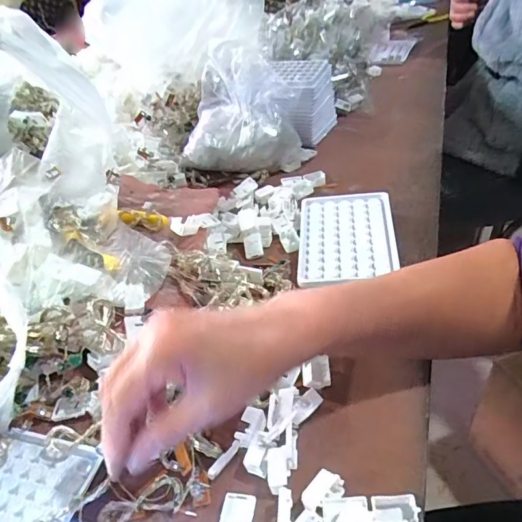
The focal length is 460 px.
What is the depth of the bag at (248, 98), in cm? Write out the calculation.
Edge pixels: (182, 152), (315, 152)
Physical span ≈ 17.2 cm
Span in the image = 315 - 182 = 133 px
Distance = focal length * physical span / span in the image = 460 * 17.2 / 133 = 59.5 cm
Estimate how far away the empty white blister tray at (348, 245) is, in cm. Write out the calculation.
Edge pixels: (299, 243), (396, 243)
Physical span ≈ 10.1 cm
Span in the image = 396 - 299 = 97 px
Distance = focal length * physical span / span in the image = 460 * 10.1 / 97 = 47.9 cm
